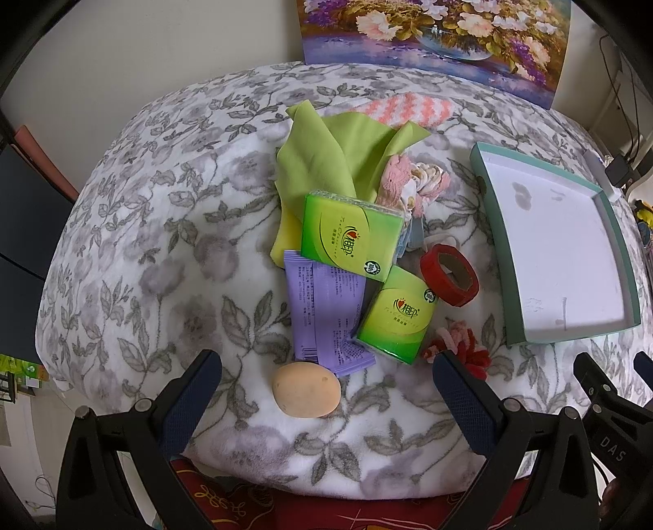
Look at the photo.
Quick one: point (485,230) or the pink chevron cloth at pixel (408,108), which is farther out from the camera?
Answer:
point (485,230)
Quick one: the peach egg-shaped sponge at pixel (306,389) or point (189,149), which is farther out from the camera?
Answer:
point (189,149)
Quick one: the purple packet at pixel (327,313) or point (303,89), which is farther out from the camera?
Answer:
point (303,89)
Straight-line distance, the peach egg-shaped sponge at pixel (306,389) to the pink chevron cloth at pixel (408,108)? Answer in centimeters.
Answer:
24.6 centimeters
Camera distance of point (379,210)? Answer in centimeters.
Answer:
14.4 centimeters
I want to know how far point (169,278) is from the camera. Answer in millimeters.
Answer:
228 millimeters
